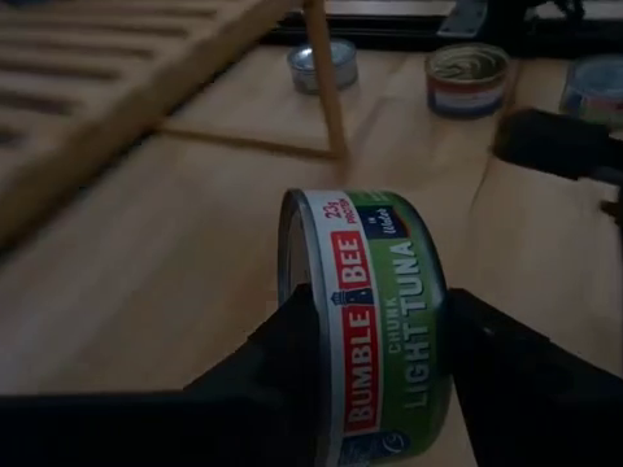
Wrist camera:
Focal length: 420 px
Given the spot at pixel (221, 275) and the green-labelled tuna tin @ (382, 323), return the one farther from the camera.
I'd go with the spot at pixel (221, 275).

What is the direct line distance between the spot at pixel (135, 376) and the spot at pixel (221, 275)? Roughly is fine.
I get 9 cm.

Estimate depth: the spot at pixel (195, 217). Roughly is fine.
40 cm, roughly.

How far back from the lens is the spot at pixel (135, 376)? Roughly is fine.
Around 29 cm.

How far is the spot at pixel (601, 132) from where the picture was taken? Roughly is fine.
Looks like 14 cm.

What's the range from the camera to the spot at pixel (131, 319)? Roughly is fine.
32 cm, roughly.

